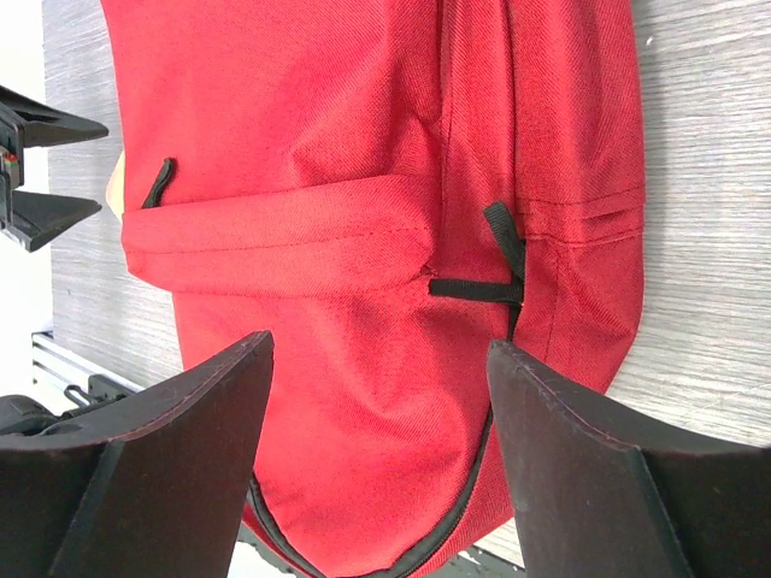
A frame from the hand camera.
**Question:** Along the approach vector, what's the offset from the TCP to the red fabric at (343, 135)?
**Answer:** 0.100 m

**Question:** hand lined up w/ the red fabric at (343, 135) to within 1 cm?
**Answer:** no

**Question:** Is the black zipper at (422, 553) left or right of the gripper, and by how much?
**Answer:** right 0.018 m

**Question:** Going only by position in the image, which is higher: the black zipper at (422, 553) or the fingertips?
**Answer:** the fingertips

